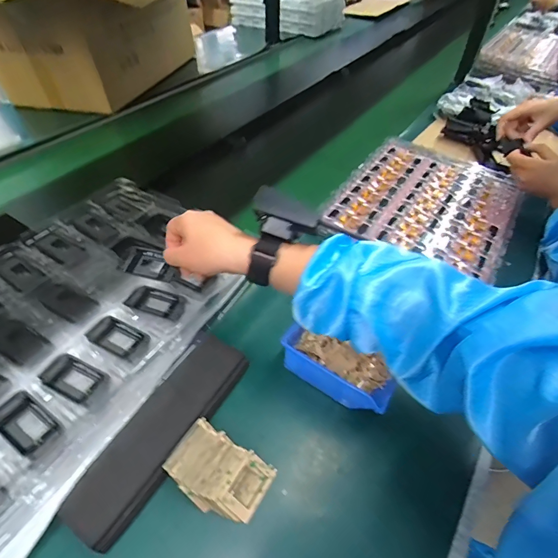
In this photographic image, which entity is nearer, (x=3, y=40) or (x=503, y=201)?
(x=503, y=201)

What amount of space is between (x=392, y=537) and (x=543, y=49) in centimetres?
177.2

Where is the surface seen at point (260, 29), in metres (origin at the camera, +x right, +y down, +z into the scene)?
(-0.079, -1.036, 1.480)

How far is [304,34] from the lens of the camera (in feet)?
4.648

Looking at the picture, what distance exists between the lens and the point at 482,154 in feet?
2.606

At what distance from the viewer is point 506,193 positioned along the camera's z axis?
0.675 m

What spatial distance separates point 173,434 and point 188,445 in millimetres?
19

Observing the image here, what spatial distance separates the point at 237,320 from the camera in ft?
1.596

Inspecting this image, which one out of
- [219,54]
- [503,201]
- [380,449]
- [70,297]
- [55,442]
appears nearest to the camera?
[55,442]

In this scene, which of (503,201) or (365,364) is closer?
(365,364)

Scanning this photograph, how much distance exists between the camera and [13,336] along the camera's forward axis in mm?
409

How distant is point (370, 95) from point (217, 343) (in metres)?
1.376

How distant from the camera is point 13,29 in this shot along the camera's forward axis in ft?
2.514

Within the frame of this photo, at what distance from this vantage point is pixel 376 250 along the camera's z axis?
0.322 meters

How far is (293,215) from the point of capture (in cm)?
33.9

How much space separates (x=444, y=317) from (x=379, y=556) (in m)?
0.233

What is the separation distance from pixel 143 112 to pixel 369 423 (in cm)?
93.1

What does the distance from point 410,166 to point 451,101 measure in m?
0.368

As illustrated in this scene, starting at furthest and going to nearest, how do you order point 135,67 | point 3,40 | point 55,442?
point 135,67 → point 3,40 → point 55,442

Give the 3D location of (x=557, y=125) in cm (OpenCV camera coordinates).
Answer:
(51.3, -28.2, 65.6)

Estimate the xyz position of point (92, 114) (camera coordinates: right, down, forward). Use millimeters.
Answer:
(-474, -419, 904)

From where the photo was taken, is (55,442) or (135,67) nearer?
(55,442)

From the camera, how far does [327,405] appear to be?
0.415 m
